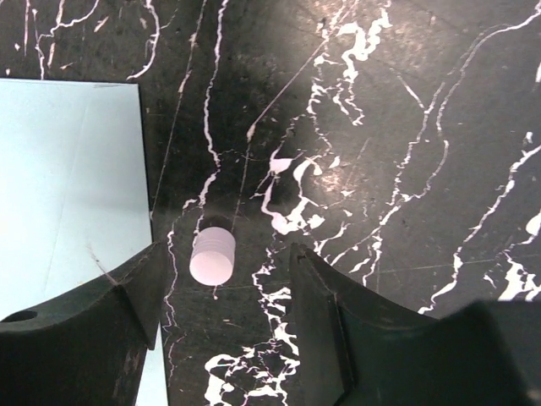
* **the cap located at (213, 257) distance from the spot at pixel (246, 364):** 9.7 centimeters
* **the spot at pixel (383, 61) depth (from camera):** 14.5 centimeters
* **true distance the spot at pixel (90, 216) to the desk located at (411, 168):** 15.0 centimeters
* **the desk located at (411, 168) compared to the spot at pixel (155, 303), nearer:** the spot at pixel (155, 303)
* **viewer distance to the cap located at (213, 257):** 16.2 centimeters
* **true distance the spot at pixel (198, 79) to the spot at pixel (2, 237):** 12.9 centimeters
